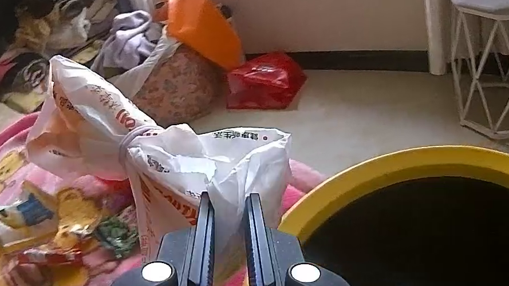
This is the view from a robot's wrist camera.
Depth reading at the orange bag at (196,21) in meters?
Close to 1.53 meters.
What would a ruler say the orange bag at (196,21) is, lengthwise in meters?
It comes to about 0.41 meters.
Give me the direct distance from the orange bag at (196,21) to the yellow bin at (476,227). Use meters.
Somewhere around 1.43 meters.
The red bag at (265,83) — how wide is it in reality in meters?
roughly 0.36 meters
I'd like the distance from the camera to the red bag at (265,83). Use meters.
Roughly 1.52 meters from the viewpoint.
